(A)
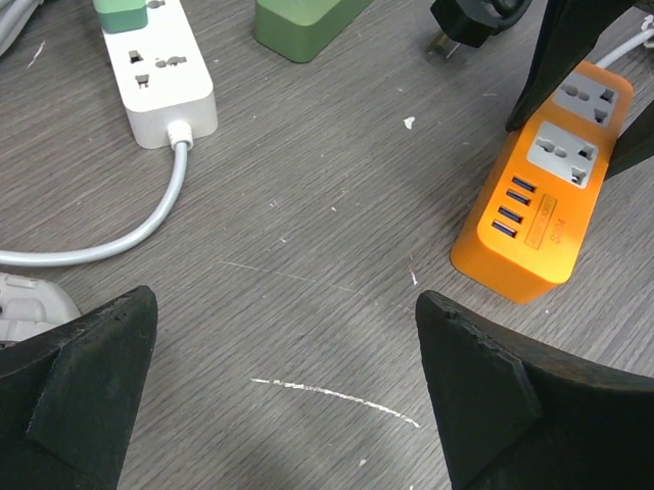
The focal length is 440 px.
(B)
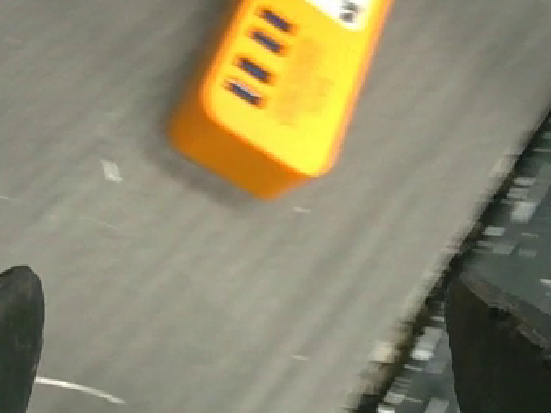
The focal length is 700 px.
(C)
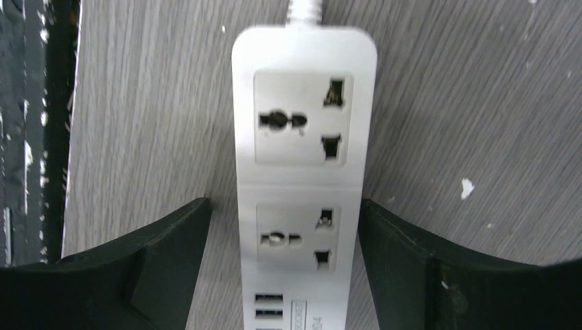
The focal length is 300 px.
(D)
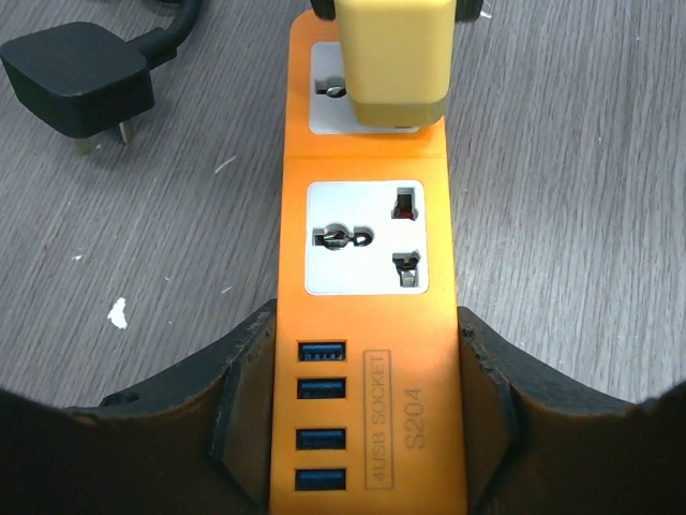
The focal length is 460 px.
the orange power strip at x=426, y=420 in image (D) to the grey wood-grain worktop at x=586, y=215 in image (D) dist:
3.9 in
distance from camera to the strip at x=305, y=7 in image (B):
9.6 in
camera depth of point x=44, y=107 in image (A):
9.8 in
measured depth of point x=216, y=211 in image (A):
9.3 in
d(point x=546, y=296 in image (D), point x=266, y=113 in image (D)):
4.9 in
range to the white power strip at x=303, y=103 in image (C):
4.0 in
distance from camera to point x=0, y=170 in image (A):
8.9 in
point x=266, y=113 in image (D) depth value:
7.2 in
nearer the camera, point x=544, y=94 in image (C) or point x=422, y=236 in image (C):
Point x=422, y=236 in image (C)
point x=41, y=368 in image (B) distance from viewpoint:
8.0 in
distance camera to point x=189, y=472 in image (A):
7.1 in
